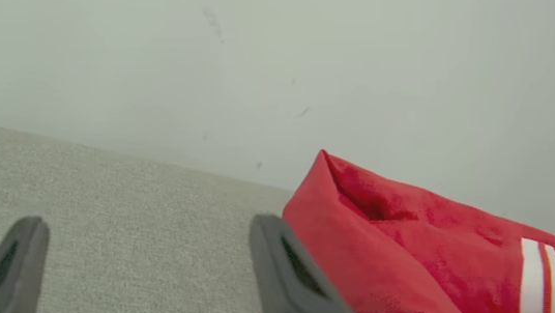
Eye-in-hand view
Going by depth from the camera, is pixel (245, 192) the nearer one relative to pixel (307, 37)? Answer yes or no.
Yes
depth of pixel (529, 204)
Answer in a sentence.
Pixel (529, 204) sits about 35.0in away.
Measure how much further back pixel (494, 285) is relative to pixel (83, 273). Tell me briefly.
About 1.6in further away.
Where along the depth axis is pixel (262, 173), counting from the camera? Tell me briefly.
28.8in, roughly.
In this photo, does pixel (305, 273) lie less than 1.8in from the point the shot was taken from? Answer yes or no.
No
